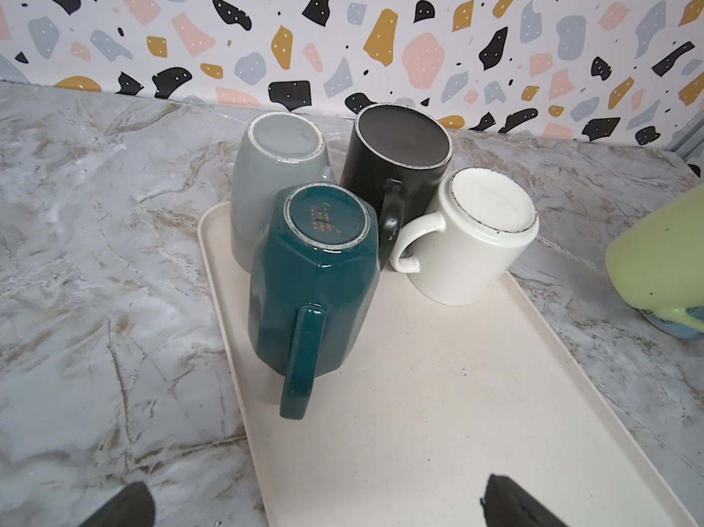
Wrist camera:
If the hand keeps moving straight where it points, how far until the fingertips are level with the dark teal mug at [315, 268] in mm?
93
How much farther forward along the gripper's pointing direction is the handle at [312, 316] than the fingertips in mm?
93
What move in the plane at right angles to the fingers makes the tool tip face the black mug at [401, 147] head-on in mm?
right by 59 / up by 76
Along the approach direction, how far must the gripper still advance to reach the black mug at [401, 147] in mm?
205
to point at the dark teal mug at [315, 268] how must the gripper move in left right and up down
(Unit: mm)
left by 3 / up by 29
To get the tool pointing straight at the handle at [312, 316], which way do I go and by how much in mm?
left by 5 / up by 4
